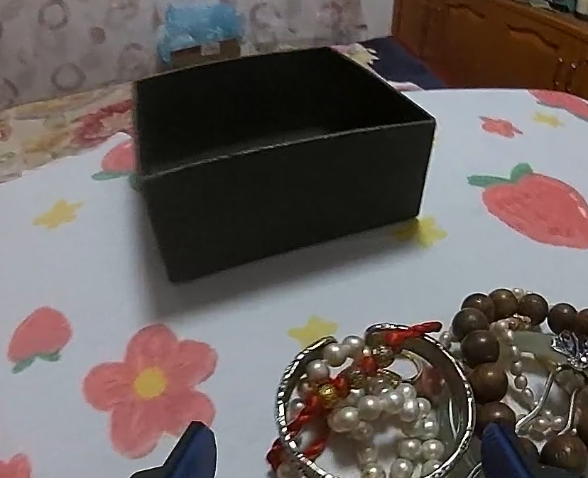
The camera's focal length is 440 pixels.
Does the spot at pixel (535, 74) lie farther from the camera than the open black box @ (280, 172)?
yes
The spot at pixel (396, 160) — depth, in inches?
~7.5in
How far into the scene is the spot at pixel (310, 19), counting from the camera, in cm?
~195.3cm
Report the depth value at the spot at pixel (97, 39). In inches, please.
~66.9in
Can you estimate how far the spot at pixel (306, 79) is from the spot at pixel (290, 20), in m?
~1.917m
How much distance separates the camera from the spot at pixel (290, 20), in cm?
~193.8cm
